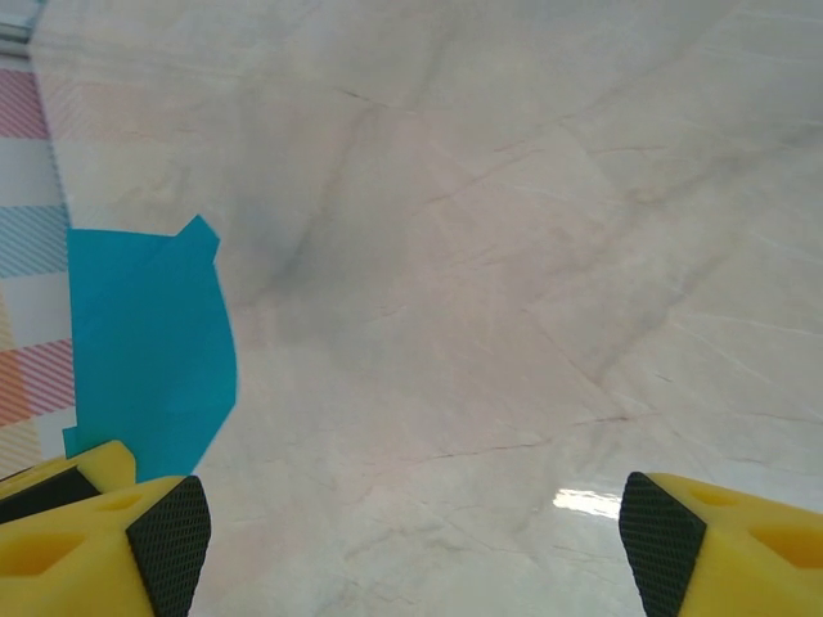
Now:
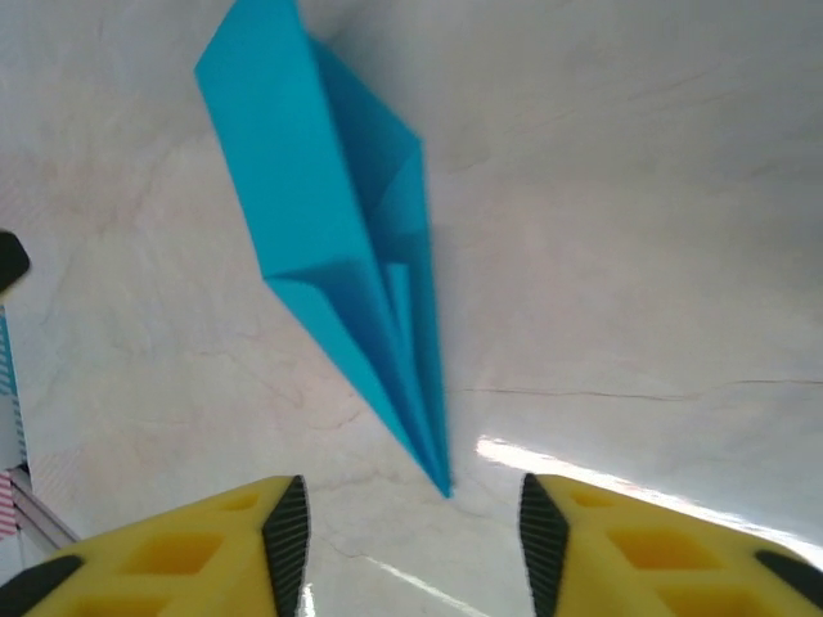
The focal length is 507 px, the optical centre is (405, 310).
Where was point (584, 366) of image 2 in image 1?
[488, 431]
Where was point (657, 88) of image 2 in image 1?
[476, 255]
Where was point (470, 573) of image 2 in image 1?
[465, 597]
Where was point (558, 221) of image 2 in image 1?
[449, 339]
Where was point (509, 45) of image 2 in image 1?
[398, 237]
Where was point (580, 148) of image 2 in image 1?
[448, 293]
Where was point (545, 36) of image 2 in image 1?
[414, 230]
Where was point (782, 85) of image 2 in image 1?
[533, 248]
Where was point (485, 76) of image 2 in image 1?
[389, 256]
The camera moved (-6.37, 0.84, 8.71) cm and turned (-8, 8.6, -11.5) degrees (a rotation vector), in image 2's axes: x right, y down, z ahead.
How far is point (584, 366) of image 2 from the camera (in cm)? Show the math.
In image 1: (488, 431)
Lens distortion: small
With the camera's turn undone = (488, 431) rotated by (8, -8.6, 11.5) degrees = (393, 364)
Parallax in x = 393 - 584 = -191 px
Pixels from centre = 393 - 405 = -12 px
Depth = (focal length * move right - pixels from centre * move ahead) / parallax = (507 * (-6.37) - (-12) * 8.71) / (-191) = (-3229.59 - (-104.52)) / (-191) = -3125.07 / (-191) = 16.4 cm
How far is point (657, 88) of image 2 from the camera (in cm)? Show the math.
In image 1: (476, 255)
Lens distortion: small
With the camera's turn undone = (476, 255) rotated by (8, -8.6, 11.5) degrees = (417, 191)
Parallax in x = 417 - 657 = -240 px
Pixels from centre = 417 - 405 = 12 px
Depth = (focal length * move right - pixels from centre * move ahead) / parallax = (507 * (-6.37) - 12 * 8.71) / (-240) = (-3229.59 - 104.52) / (-240) = -3334.11 / (-240) = 13.9 cm
